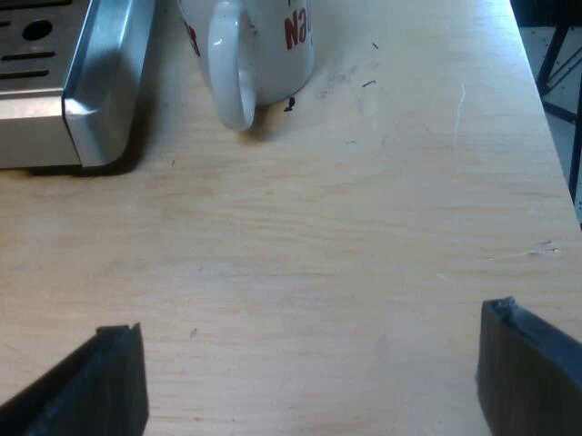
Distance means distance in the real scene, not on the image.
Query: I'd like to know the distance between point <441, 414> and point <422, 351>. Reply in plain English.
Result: Straight line: 3.2 centimetres.
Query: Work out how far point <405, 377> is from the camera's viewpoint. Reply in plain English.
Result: Point <405, 377> sits about 27.7 centimetres away.
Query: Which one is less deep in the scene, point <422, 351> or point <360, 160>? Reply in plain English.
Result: Closer: point <422, 351>
